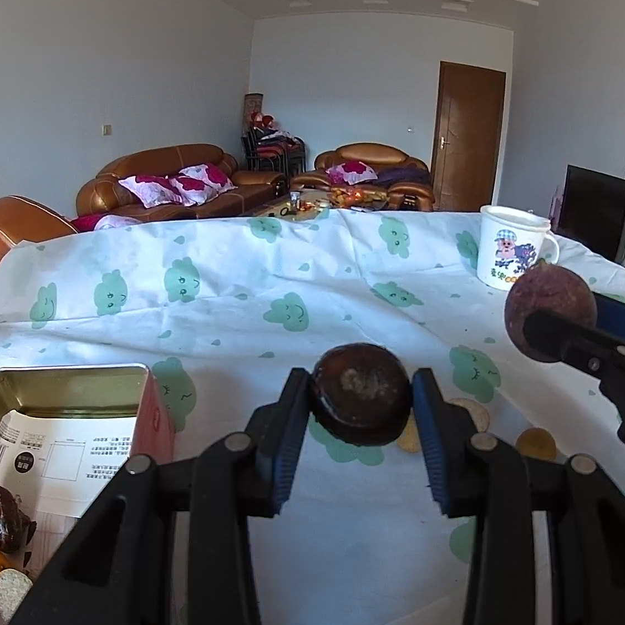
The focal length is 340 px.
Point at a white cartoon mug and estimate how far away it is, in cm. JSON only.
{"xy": [513, 237], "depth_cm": 38.4}
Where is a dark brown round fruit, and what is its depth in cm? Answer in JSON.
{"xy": [362, 397], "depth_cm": 10.6}
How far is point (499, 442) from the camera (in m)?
0.07
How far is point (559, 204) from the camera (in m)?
2.03
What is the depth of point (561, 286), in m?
0.14
